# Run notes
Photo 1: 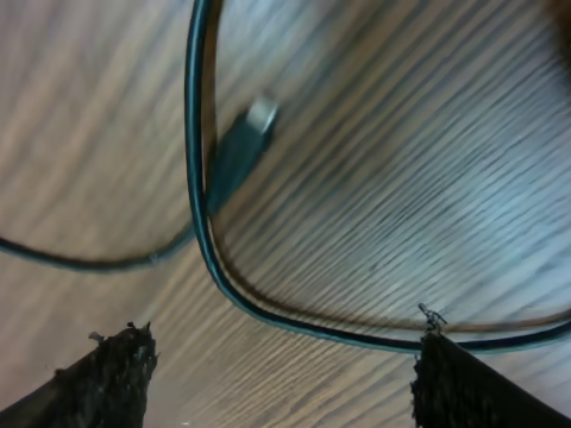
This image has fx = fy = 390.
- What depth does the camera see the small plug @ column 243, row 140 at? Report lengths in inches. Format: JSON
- {"answer_in": 4.6}
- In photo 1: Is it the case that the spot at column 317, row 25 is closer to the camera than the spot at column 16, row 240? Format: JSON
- {"answer": true}
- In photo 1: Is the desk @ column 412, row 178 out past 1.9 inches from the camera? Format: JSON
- {"answer": true}
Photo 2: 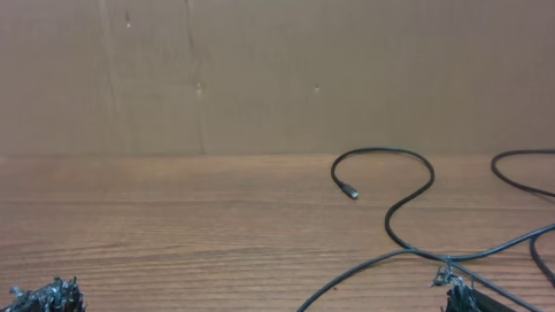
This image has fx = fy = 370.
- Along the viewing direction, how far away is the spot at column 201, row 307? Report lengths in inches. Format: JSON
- {"answer_in": 12.9}
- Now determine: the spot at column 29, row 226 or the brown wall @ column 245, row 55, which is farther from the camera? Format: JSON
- {"answer": "brown wall @ column 245, row 55"}
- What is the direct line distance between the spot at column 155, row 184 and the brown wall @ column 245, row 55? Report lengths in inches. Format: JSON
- {"answer_in": 9.5}
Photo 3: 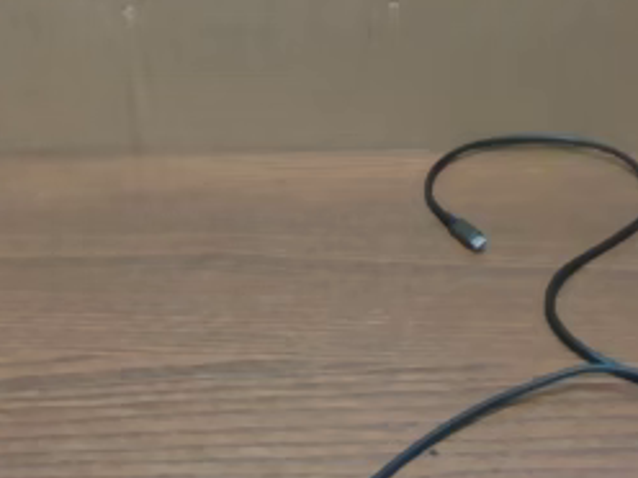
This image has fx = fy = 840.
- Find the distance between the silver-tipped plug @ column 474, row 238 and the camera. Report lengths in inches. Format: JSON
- {"answer_in": 20.0}
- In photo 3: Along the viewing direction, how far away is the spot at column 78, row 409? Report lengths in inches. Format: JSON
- {"answer_in": 15.2}
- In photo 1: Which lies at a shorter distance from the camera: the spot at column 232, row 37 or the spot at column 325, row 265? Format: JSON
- {"answer": "spot at column 232, row 37"}
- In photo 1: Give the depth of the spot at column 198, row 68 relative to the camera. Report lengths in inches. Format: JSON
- {"answer_in": 4.3}
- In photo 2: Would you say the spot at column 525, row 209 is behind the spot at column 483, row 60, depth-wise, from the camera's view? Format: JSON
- {"answer": false}
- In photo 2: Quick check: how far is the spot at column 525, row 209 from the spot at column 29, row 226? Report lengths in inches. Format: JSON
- {"answer_in": 24.3}
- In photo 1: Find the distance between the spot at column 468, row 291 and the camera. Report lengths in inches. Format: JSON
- {"answer_in": 5.4}
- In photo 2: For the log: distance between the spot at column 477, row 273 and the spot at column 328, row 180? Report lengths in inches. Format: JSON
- {"answer_in": 9.2}
